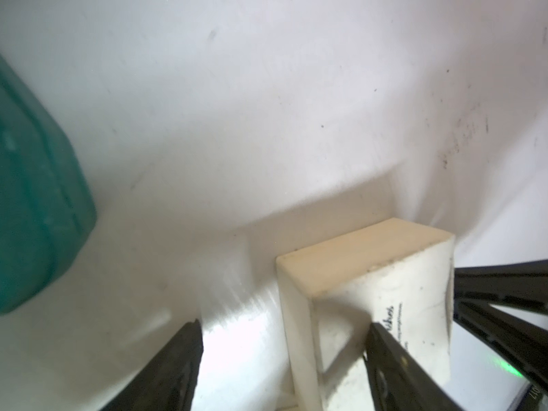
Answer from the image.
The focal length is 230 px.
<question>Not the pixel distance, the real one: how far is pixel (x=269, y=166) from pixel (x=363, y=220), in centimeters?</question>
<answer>Roughly 6.0 centimeters in a straight line.</answer>
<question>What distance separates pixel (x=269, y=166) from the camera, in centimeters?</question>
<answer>It's about 9.8 centimeters away.</answer>
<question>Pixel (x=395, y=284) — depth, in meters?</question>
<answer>That's 0.093 meters.</answer>
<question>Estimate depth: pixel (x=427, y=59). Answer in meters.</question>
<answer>Roughly 0.123 meters.</answer>
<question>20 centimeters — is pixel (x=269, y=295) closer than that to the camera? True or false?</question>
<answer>True</answer>
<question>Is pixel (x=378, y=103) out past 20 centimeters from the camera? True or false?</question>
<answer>False</answer>
